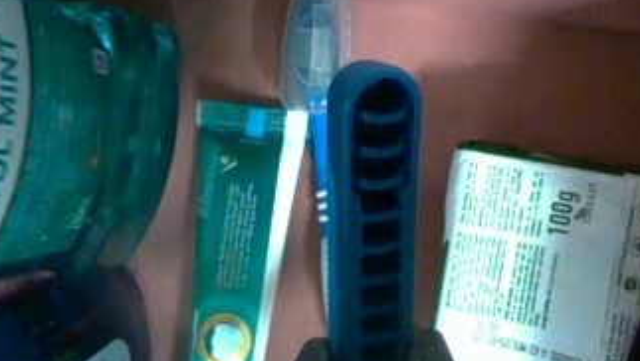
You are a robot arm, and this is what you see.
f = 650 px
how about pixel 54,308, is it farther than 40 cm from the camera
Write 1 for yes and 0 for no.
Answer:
0
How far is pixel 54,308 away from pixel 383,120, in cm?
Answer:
About 13.3 cm apart.
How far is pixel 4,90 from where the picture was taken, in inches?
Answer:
Close to 5.2 in.
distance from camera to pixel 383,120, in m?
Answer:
That's 0.076 m.
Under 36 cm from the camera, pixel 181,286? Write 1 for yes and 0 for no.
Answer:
1
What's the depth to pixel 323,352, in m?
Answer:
I'd say 0.088 m.
